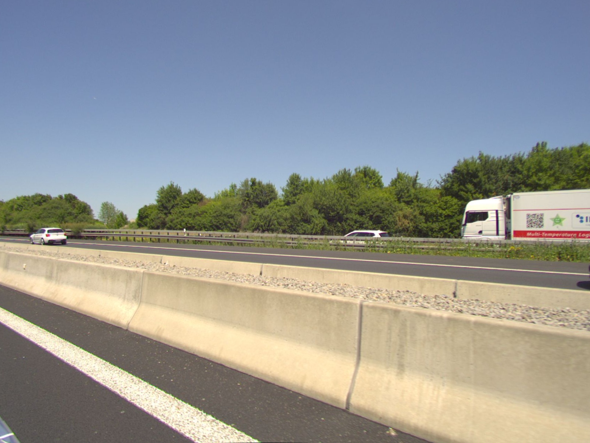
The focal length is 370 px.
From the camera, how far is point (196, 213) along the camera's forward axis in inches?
2659

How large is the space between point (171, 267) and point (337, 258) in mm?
9740

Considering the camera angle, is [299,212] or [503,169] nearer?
[503,169]

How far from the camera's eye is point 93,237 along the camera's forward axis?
38925 millimetres

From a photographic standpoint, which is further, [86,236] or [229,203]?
[229,203]

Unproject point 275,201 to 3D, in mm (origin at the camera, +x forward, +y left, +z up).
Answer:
(65018, 3495, 3379)

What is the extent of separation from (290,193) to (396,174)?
19.4 metres

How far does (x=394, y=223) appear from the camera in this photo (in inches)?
1985

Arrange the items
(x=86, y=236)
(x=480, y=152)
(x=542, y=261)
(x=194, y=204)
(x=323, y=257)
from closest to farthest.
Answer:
(x=542, y=261)
(x=323, y=257)
(x=86, y=236)
(x=480, y=152)
(x=194, y=204)

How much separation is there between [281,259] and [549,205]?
55.3 feet

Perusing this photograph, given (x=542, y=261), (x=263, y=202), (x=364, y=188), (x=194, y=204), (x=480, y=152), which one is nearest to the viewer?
(x=542, y=261)

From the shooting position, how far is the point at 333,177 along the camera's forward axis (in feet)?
211

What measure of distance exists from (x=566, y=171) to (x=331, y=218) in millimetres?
28226

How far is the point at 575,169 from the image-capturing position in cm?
4418

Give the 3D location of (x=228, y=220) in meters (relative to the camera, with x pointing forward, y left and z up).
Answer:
(63.79, 11.62, 0.09)

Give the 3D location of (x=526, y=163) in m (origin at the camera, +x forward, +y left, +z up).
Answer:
(45.81, -27.36, 6.71)

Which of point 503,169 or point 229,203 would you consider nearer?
point 503,169

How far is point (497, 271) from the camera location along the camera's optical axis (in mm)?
11974

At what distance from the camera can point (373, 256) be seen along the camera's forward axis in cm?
1734

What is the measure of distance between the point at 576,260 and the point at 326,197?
134 feet

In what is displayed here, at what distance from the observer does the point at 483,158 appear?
1991 inches

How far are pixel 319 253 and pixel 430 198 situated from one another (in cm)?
3497

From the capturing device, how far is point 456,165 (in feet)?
166
